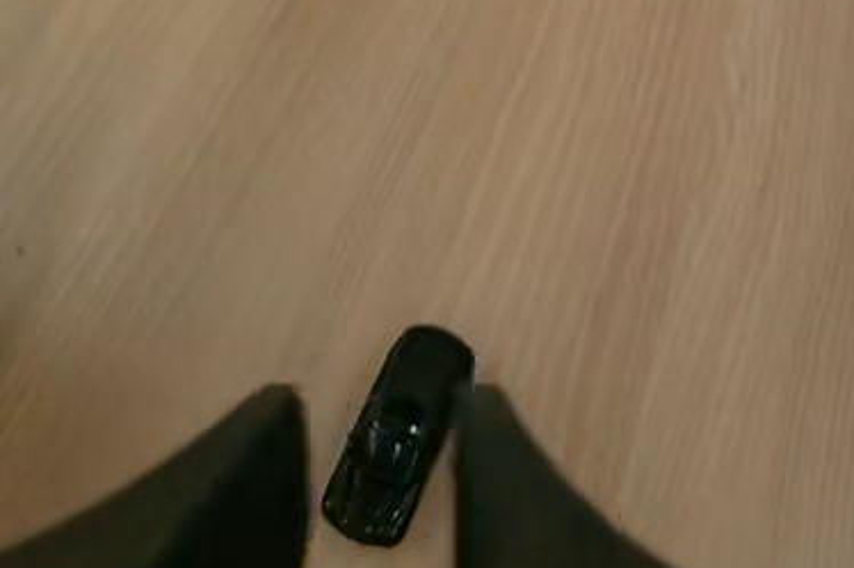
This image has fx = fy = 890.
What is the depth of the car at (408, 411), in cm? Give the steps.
Actual size: about 6.7 cm
Opposite edges: (354, 538), (443, 330)
Size in the image = sqrt((443 - 354)^2 + (538 - 330)^2) = 226 px
Depth = focal length * actual size / size in the image = 890 * 6.7 / 226 = 26.4 cm
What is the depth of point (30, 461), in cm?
27.6
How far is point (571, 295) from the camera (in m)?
0.31
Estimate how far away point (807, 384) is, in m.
0.30
